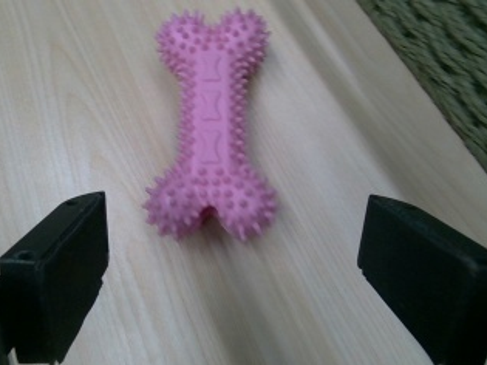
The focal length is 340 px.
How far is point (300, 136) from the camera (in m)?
0.176
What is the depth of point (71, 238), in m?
0.073
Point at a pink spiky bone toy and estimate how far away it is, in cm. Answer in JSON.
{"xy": [211, 184], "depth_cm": 14.5}
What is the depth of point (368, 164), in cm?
16.9
